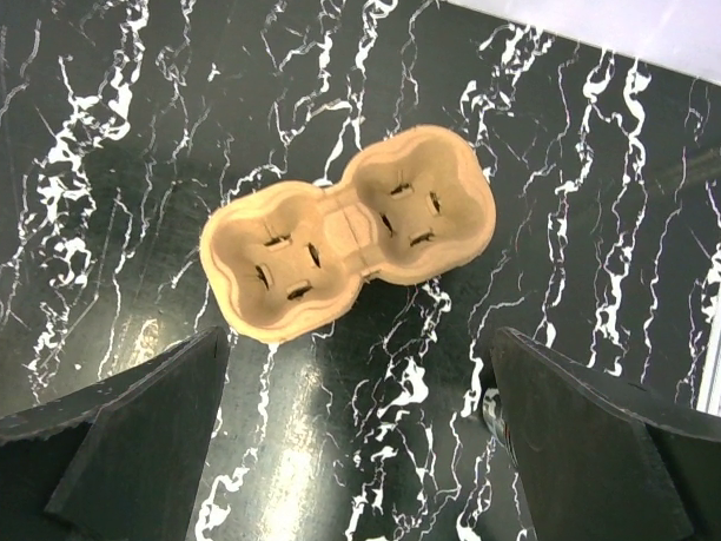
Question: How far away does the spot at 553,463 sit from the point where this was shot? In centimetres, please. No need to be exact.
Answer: 10 cm

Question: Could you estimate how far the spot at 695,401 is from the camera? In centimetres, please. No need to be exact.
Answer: 41 cm

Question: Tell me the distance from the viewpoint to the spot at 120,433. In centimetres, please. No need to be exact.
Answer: 8 cm

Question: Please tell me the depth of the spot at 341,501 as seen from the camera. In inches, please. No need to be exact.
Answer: 15 in

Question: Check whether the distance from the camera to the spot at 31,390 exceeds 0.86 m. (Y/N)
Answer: N

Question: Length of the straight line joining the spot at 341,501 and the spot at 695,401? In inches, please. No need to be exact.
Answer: 13 in

